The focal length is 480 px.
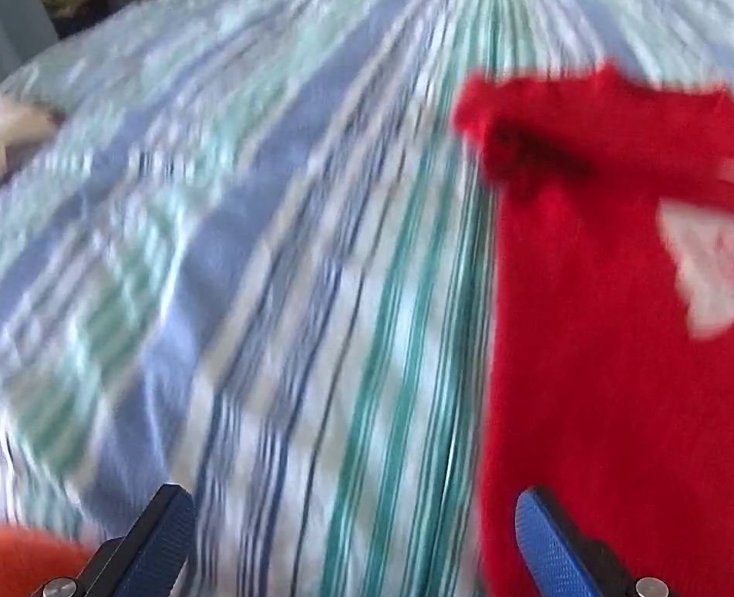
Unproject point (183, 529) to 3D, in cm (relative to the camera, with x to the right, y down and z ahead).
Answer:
(-4.4, 5.4, 9.8)

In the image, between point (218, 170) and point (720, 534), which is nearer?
point (720, 534)

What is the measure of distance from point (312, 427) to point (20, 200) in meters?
0.450

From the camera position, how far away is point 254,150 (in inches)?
15.60

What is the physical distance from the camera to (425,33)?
0.548 meters

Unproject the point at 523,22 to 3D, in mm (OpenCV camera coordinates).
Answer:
(220, -396, 571)

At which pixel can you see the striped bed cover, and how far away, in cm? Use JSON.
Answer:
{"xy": [282, 276], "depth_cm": 29.9}

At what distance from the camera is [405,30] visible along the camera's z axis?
0.560 metres

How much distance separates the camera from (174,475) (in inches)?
8.83

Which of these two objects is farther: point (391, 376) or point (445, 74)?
point (445, 74)

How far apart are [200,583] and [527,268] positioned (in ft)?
0.818

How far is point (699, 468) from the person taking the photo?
18.7cm

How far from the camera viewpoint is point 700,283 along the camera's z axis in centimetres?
25.3

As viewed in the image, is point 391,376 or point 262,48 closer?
point 391,376

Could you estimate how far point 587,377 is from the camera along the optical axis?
224mm

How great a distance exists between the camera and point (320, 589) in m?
0.191

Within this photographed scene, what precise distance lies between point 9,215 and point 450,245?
461 mm

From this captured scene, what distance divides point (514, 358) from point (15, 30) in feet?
6.103
